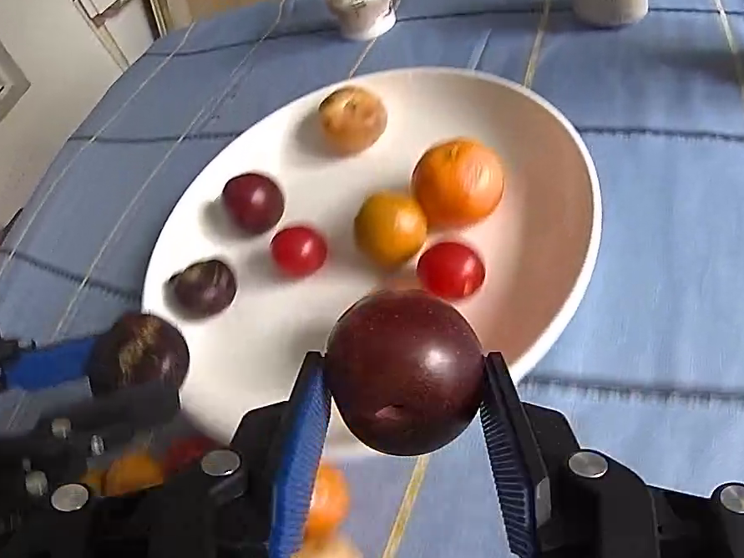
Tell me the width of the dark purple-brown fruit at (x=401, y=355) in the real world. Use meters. Roughly 0.037 meters
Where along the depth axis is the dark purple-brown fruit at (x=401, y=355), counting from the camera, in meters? Roughly 0.111 meters
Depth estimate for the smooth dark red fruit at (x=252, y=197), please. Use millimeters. Roughly 294 millimeters
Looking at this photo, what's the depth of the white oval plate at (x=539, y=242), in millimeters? Roughly 247 millimeters
